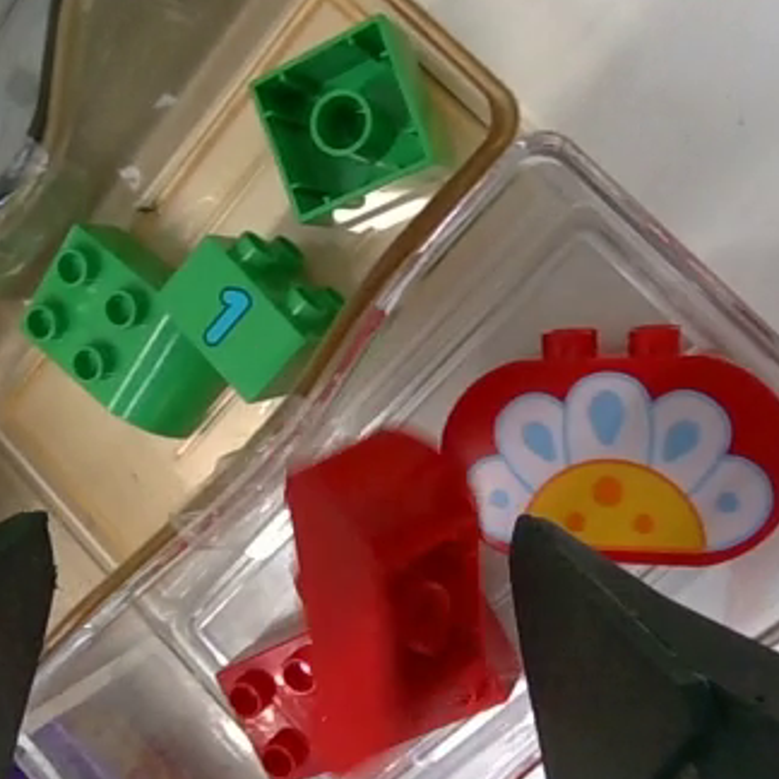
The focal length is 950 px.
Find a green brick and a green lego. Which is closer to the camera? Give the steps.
Green brick: at (345, 111), depth ≈ 19.5 cm
Green lego: at (97, 318), depth ≈ 22.3 cm
Depths: 19.5 < 22.3
Answer: green brick
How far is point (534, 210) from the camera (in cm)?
19.6
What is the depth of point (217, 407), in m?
0.237
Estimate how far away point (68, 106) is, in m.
0.194
